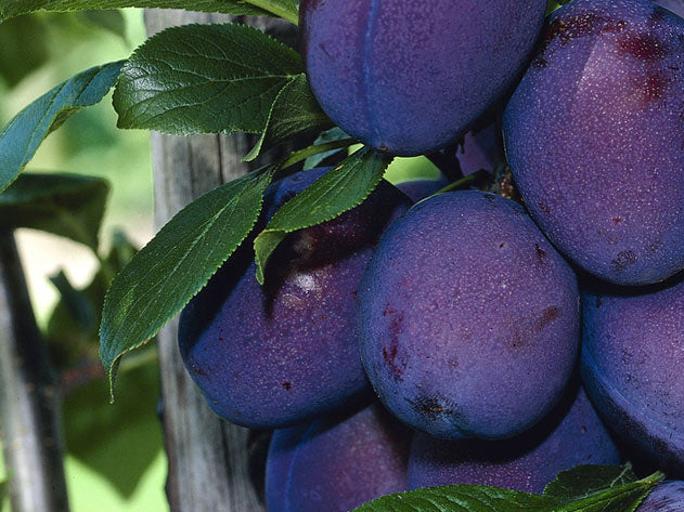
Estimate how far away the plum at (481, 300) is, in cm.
60.9
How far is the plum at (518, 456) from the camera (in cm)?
63.5
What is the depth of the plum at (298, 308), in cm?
62.9
